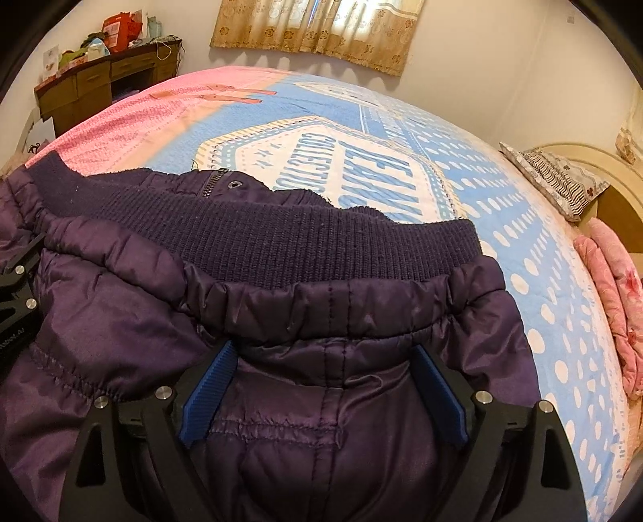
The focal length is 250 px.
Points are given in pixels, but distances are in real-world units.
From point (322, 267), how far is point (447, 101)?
2.127 meters

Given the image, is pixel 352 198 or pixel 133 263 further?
pixel 352 198

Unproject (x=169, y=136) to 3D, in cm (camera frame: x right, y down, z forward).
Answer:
(-20.0, -17.8, 23.8)

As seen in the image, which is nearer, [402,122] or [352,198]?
[352,198]

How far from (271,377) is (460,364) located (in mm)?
79

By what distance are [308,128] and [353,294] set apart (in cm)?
33.0

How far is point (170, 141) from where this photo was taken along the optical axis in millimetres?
231

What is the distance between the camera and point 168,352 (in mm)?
79

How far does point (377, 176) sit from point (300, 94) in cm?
39.6

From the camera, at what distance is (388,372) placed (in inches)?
3.76

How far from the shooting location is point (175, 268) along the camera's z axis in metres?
0.092

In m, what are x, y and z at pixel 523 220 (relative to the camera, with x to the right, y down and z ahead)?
(0.407, -0.109, 0.375)

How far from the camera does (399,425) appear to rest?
3.03 inches

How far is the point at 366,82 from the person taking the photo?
142.1 cm

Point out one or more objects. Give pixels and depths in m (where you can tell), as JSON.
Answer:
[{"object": "jacket", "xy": [321, 313], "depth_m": 0.091}, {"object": "pillow", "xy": [554, 180]}]

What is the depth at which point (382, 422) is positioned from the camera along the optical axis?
0.079 metres

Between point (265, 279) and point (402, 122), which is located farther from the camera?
point (402, 122)

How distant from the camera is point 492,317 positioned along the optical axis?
0.294 feet
